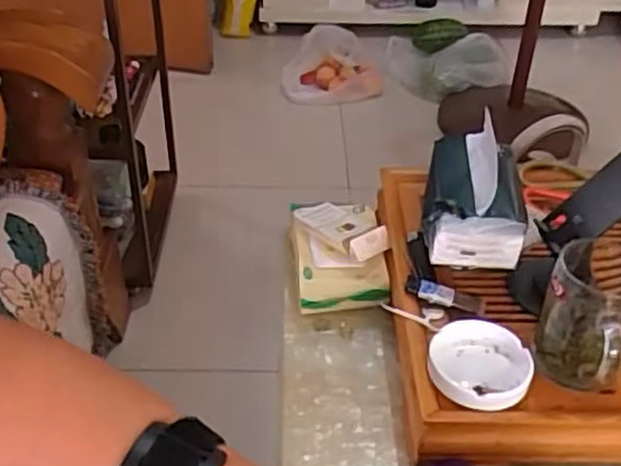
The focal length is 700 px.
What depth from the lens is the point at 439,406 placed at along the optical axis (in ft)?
1.97

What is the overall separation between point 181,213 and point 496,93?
0.99 m

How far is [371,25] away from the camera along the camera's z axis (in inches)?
93.08

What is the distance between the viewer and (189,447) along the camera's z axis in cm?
29.4

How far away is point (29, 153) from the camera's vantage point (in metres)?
1.01

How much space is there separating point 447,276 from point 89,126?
751mm

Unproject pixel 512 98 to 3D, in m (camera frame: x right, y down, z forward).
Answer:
(0.570, -0.378, 1.981)

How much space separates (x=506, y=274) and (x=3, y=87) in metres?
0.71

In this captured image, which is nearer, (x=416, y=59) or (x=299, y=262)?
(x=299, y=262)

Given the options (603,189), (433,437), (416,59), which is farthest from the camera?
(416,59)

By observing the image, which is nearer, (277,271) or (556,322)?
(556,322)

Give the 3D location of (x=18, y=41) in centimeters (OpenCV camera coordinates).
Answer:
(-37.8, -24.8, 90.9)

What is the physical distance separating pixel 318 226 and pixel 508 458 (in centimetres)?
31.9

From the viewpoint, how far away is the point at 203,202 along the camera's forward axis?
159.5 centimetres

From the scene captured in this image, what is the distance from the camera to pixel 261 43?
7.542 ft

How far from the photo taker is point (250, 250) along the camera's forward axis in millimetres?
1567

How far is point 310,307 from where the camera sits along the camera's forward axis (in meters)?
0.77

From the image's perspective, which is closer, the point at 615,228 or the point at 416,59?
the point at 615,228

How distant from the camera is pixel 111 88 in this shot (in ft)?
4.11

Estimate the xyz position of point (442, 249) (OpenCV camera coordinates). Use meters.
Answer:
(0.131, 0.016, 0.697)

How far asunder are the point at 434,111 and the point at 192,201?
0.82m

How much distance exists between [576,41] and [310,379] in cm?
215.3

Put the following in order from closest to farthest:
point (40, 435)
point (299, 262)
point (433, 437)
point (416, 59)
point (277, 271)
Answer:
1. point (40, 435)
2. point (433, 437)
3. point (299, 262)
4. point (277, 271)
5. point (416, 59)
